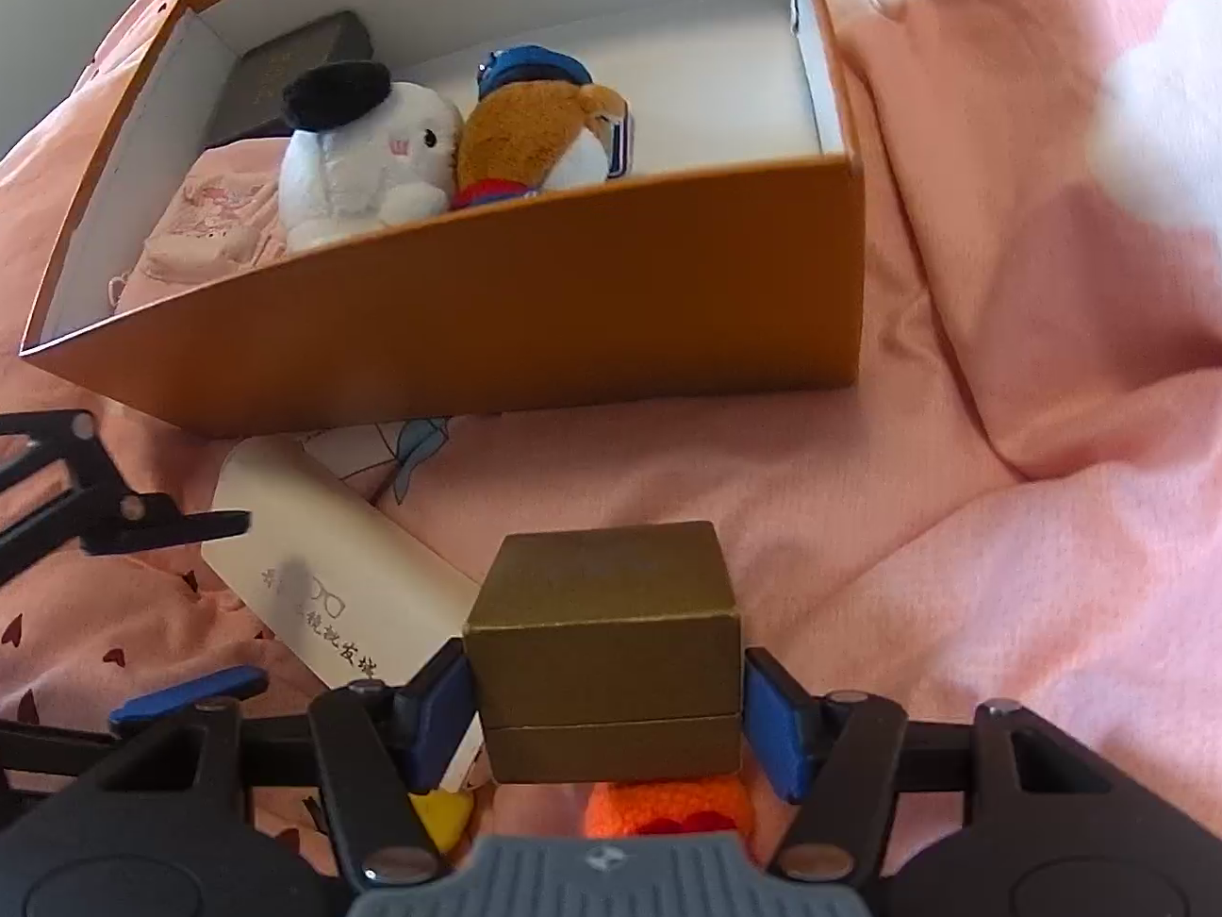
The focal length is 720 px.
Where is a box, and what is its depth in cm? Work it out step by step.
Position in the image: (603, 641)
Opposite edges: (471, 665), (741, 646)
Span in pixels = √((741 − 471)² + (665 − 646)²) = 271 px
Actual span ≈ 4.7 cm
Distance from the camera = focal length × actual span ÷ span in pixels = 720 × 4.7 ÷ 271 = 12.5 cm
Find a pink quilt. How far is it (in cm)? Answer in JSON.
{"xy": [1091, 489], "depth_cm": 14.9}
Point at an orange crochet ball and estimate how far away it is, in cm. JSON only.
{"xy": [714, 804], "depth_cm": 15.4}
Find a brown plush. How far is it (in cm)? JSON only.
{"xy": [520, 131], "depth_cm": 20.5}
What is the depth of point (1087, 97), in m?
0.138
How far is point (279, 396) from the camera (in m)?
0.230
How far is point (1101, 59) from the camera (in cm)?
13.2
